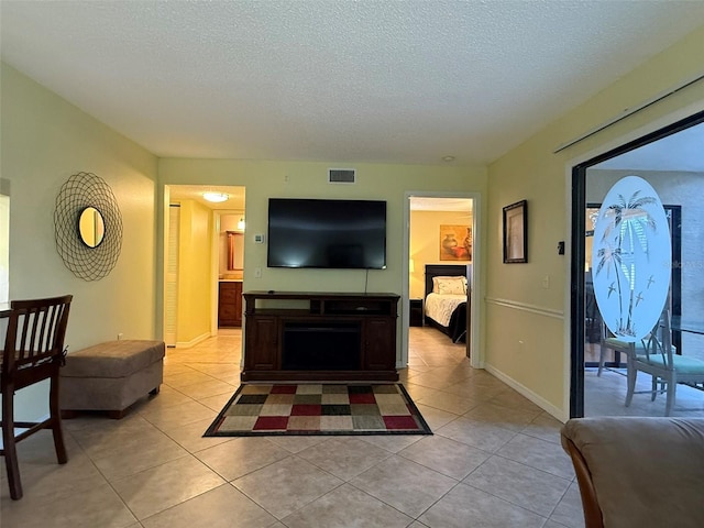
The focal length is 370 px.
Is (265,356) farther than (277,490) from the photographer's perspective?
Yes

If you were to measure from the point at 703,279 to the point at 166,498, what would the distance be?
3.16m

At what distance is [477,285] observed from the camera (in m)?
4.59

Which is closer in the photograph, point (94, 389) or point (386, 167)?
point (94, 389)

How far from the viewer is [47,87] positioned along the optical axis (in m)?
2.67

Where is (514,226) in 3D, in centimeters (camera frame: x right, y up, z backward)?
(170, 40, -386)

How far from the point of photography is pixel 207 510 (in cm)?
179

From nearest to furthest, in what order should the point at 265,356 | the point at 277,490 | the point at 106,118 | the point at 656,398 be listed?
the point at 277,490, the point at 656,398, the point at 106,118, the point at 265,356

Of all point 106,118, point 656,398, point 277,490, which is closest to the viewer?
point 277,490

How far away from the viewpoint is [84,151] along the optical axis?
3100mm

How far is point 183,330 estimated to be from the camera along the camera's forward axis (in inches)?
208

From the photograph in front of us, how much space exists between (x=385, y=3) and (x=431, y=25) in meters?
0.30

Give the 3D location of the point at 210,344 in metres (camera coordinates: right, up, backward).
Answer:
(-2.14, -1.22, -5.55)

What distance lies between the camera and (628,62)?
2.24 meters

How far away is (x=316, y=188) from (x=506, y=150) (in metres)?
2.19

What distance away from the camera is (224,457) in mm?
2307

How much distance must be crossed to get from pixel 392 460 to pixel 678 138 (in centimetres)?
257

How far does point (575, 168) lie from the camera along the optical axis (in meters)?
2.90

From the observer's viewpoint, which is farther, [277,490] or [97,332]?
[97,332]

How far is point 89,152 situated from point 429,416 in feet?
12.0

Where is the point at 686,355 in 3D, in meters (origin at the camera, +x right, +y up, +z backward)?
(2.06, -0.56, -2.26)

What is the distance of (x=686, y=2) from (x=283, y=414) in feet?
11.5

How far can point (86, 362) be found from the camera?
9.14 feet
